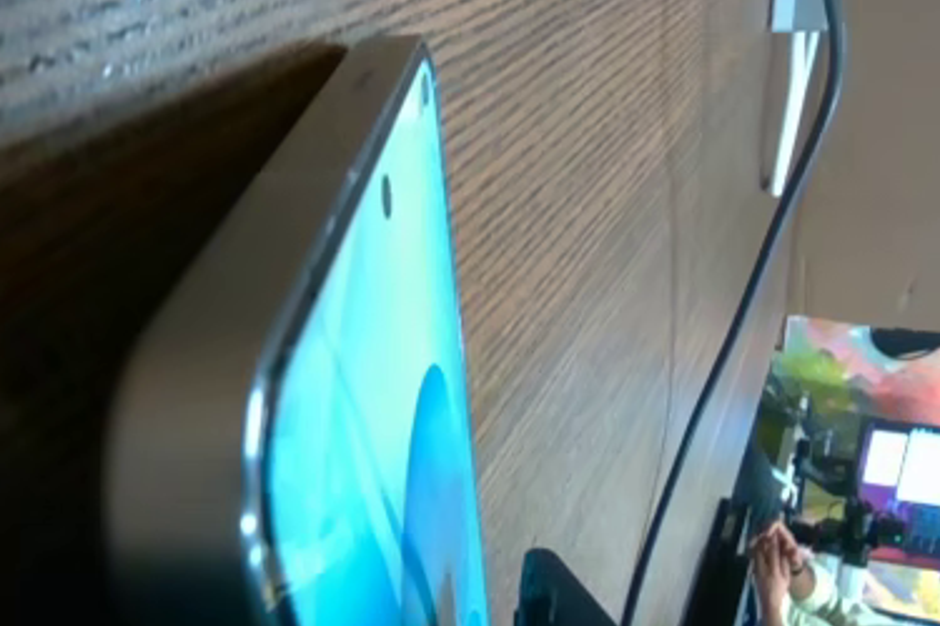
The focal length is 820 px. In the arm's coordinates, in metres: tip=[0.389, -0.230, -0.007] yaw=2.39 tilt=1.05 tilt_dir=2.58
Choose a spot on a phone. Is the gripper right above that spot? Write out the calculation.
Phone: at (289, 479)
Going straight down, the gripper lands at: (414, 592)
Offset right in the picture ≈ -0.038 m
Offset up in the picture ≈ 0.037 m
Picture right, in the arm's axes = (cos(yaw), sin(yaw)) = (cos(2.39), sin(2.39)) = (-0.731, 0.683)
Picture up, in the arm's axes = (-sin(yaw), cos(yaw)) = (-0.683, -0.731)
Move = offset right · picture right + offset up · picture up = -0.038 · (-0.731, 0.683) + 0.037 · (-0.683, -0.731) = (0.003, -0.053) m
Goal = tip + move = (0.389, -0.230) + (0.003, -0.053) = (0.392, -0.283) m
Length of the move = √(0.003² + (-0.053)²) = 0.053 m
Lined up (within 0.02 m)? 0.053 ≥ 0.02, so no
